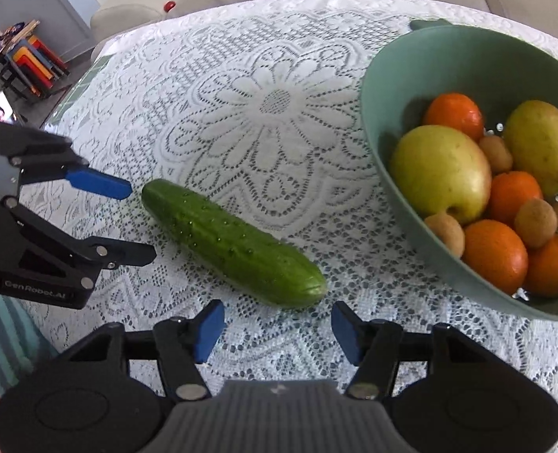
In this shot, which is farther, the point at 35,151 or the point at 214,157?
the point at 214,157

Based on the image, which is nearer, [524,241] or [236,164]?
[524,241]

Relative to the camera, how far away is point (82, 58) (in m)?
1.782

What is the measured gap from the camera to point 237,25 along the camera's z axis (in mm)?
366

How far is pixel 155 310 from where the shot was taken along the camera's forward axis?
204 mm

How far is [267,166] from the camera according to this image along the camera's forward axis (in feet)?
0.755

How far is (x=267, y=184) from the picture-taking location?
0.731ft

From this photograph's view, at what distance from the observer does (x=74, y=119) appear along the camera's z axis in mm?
391

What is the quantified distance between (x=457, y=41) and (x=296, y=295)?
7.85 inches

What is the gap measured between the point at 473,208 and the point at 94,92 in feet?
1.875

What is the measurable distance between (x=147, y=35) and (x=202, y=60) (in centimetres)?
26.7

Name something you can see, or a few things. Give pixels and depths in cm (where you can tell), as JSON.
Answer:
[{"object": "white lace tablecloth", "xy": [268, 103]}, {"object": "cucumber", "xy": [232, 244], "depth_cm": 15.2}]

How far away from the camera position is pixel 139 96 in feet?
1.133

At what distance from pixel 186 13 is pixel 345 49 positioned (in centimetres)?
45.2

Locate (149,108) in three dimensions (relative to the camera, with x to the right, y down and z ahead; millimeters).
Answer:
(-160, -148, 321)

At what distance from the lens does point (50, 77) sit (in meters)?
1.698

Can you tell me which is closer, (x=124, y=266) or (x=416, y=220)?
(x=416, y=220)

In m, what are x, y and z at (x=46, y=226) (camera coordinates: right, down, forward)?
(-0.124, -0.001, 0.122)
